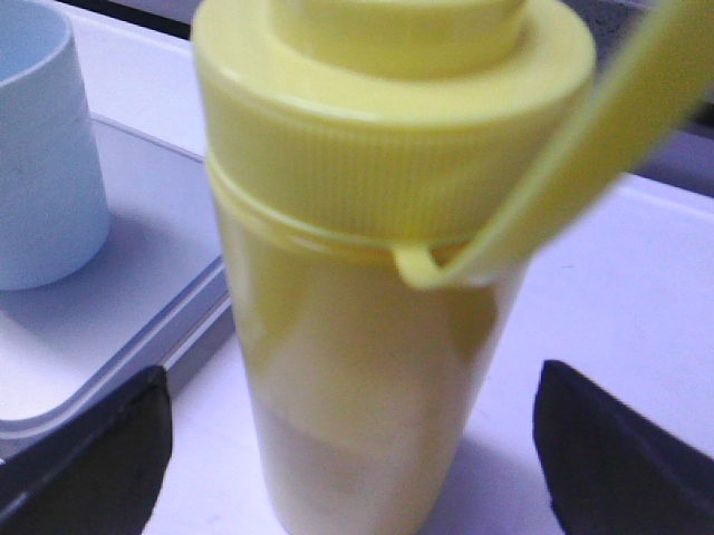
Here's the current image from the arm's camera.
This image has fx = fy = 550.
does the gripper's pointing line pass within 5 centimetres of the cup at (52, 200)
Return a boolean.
false
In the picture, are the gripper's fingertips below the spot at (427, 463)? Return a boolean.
False.
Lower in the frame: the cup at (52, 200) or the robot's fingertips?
The robot's fingertips are lower in the frame.
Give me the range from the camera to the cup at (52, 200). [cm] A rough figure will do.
From the viewpoint of this photo, the cup at (52, 200) is 18 centimetres away.
